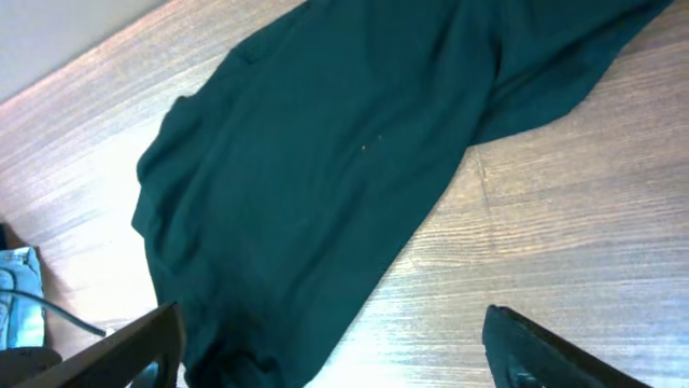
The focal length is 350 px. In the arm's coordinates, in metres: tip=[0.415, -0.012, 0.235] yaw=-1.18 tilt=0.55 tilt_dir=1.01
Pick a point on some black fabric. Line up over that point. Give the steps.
Black fabric: at (299, 161)
Spot straight below the gripper: (431, 234)
Gap right in the image ≈ -0.137 m
Gap up in the image ≈ 0.073 m
Image right, in the arm's axes = (cos(yaw), sin(yaw)) = (cos(-1.18), sin(-1.18)) = (0.381, -0.925)
Image up, in the arm's axes = (-sin(yaw), cos(yaw)) = (0.925, 0.381)
Move = gap right · image right + gap up · image up = -0.137 · (0.381, -0.925) + 0.073 · (0.925, 0.381) = (0.015, 0.155) m
New position = tip + move = (0.415, -0.012) + (0.015, 0.155) = (0.430, 0.143) m
Length of the move = √(0.015² + 0.155²) = 0.156 m
Lined up to begin with (within 0.02 m)? 0.156 ≥ 0.02, so no
